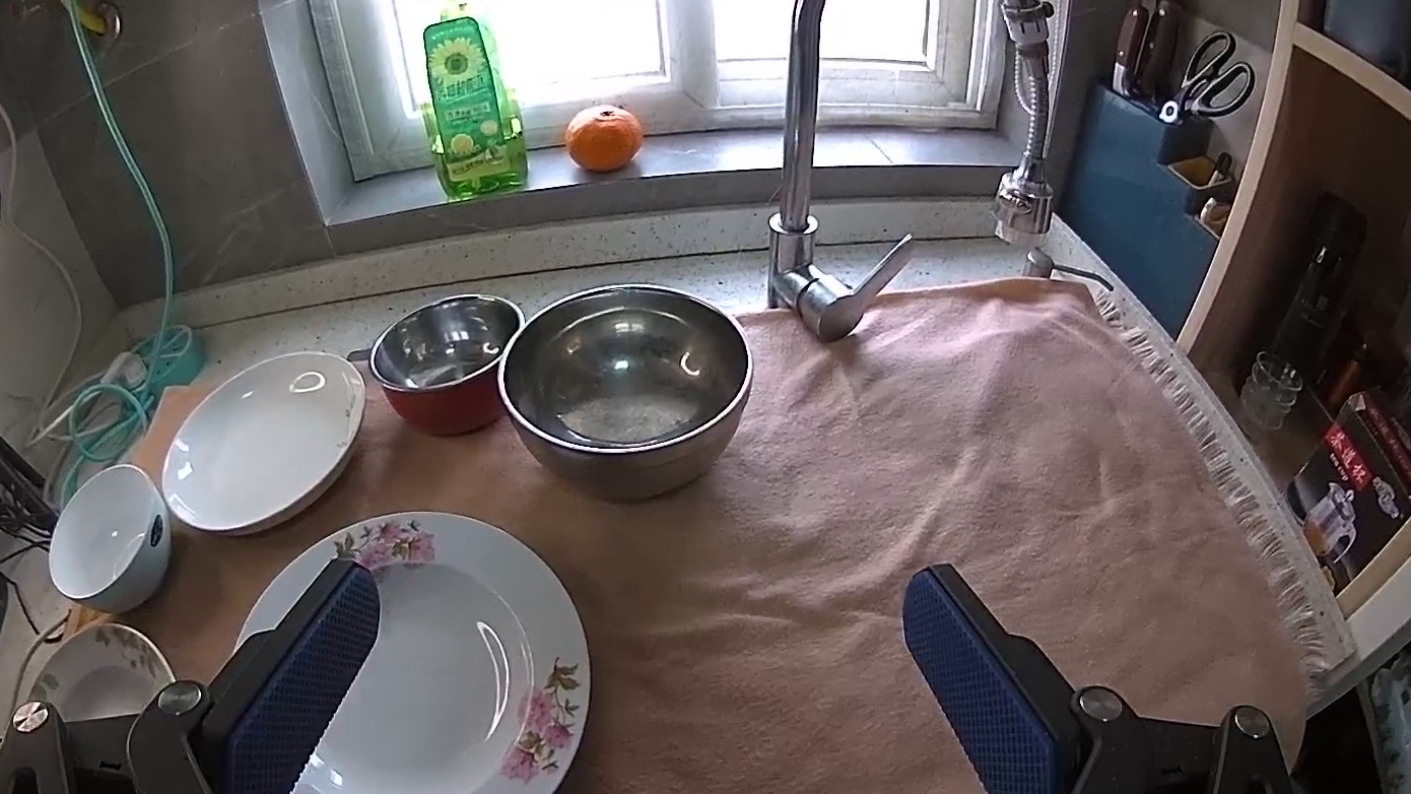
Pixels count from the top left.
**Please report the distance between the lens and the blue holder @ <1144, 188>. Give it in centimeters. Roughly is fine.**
Roughly 45 centimeters

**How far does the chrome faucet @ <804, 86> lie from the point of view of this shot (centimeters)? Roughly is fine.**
Roughly 38 centimeters

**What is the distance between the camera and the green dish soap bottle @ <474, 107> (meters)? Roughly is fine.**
Roughly 0.52 meters

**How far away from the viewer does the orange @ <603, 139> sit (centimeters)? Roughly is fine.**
Roughly 57 centimeters

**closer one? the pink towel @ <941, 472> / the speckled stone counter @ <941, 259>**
The pink towel

